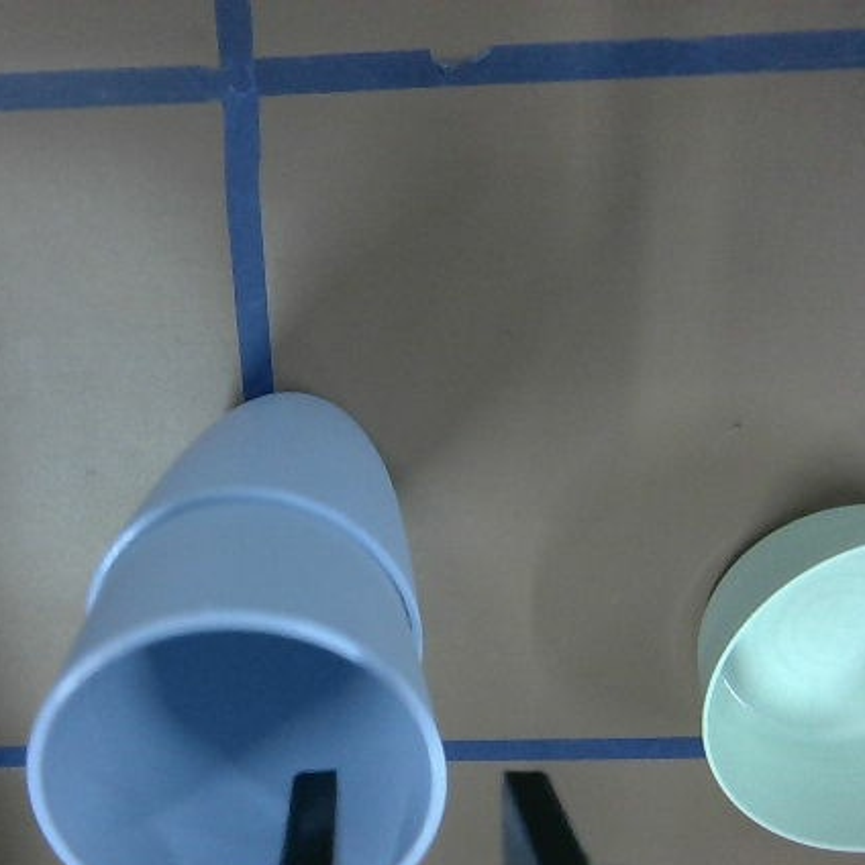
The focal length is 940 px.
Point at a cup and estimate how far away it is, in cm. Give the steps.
Location: (847, 633)
Endpoints: (848, 506), (848, 849)
Size in the image = 849 - 506 = 343 px
Physical size: about 11.5 cm
Depth = focal length * physical size / size in the image = 940 * 11.5 / 343 = 31.5 cm
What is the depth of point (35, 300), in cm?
29.0
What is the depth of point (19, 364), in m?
0.299
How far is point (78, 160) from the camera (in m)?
0.273
